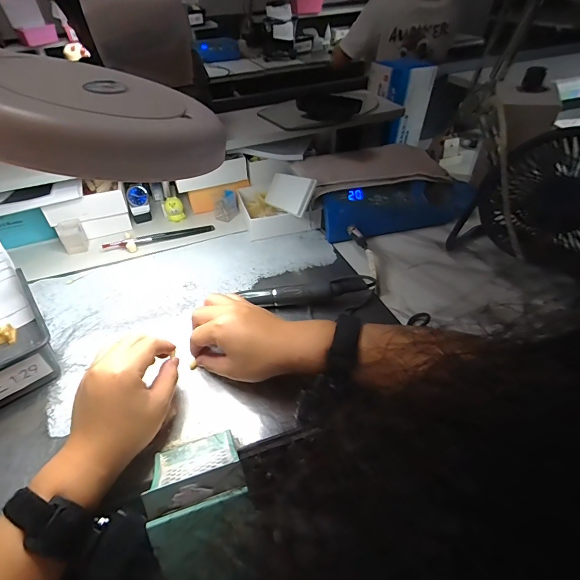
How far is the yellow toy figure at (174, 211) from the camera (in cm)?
66.6
